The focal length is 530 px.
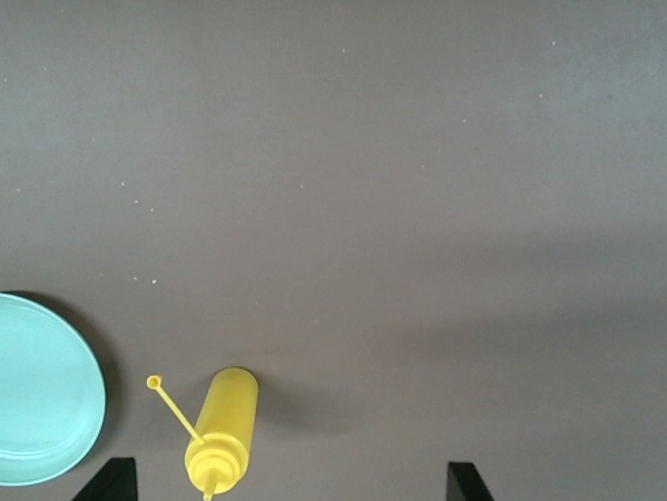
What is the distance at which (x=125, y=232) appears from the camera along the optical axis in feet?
1.631

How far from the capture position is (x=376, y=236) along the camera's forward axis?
0.503m

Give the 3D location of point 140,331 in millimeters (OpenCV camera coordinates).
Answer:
(-190, 80, 513)

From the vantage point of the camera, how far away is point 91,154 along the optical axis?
1.593 ft

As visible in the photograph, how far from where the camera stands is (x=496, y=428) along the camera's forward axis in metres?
0.537

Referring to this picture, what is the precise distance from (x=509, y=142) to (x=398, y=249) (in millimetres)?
142

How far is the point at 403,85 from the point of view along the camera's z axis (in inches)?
19.00

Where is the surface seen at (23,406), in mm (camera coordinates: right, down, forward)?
(-312, 157, 516)

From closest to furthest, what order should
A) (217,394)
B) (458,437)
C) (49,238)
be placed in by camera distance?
(217,394), (49,238), (458,437)

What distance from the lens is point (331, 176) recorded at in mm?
493

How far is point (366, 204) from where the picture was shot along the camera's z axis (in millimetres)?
498

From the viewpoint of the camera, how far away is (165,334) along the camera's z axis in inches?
20.24

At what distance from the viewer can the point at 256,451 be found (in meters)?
0.537

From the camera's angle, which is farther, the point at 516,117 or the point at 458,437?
the point at 458,437

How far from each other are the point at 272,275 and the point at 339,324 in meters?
0.081

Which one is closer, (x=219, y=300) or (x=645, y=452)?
(x=219, y=300)

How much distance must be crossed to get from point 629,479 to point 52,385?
24.03 inches

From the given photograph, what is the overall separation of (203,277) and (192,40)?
0.213 m

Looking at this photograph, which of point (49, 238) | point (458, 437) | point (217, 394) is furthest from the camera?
point (458, 437)

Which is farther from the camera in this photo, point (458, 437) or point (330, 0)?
point (458, 437)

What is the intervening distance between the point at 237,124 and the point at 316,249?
135mm

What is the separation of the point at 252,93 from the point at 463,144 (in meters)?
0.198

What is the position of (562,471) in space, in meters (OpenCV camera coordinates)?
(0.245, 0.236, 0.547)
